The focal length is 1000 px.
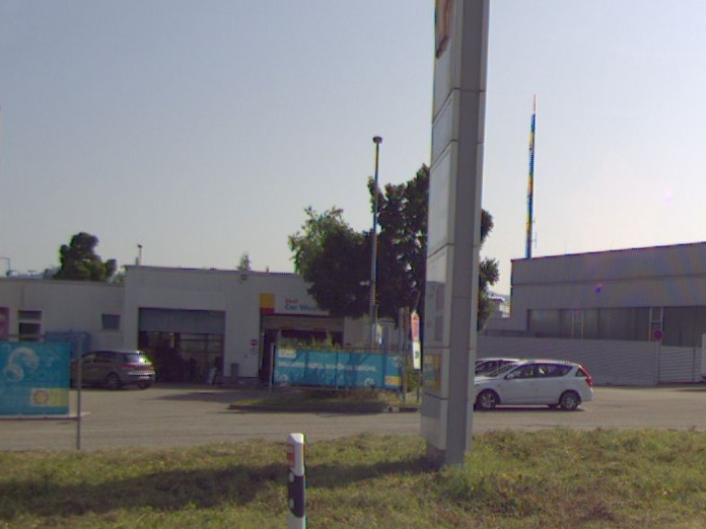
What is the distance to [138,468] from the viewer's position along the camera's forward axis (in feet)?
36.8

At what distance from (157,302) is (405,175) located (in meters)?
12.1

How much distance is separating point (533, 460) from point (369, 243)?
2805 cm

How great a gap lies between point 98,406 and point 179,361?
21.3m

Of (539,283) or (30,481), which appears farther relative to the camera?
(539,283)

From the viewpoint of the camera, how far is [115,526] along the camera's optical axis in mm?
8310

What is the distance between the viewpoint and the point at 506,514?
8.91m

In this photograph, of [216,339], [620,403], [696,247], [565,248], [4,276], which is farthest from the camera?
[565,248]

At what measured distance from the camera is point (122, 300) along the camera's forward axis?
149 ft

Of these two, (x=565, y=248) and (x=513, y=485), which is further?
(x=565, y=248)

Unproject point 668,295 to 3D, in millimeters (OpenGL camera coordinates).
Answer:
(20196, -1777, -61973)

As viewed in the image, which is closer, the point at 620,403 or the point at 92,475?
the point at 92,475

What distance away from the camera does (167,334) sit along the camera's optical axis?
56.0 meters

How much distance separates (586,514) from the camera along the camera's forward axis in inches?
349

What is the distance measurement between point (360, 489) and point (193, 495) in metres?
1.74

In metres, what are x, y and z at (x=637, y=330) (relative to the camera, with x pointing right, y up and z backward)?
(18.94, -4.09, -64.60)

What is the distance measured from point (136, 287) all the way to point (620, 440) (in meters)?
32.9

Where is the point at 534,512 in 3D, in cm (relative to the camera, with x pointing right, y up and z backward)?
(168, -221, -903)

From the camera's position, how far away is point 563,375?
1200 inches

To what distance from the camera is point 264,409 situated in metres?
27.4

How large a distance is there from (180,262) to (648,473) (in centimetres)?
3597

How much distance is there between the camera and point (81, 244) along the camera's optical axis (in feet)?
237

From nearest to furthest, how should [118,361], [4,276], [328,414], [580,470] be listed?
[580,470]
[328,414]
[118,361]
[4,276]
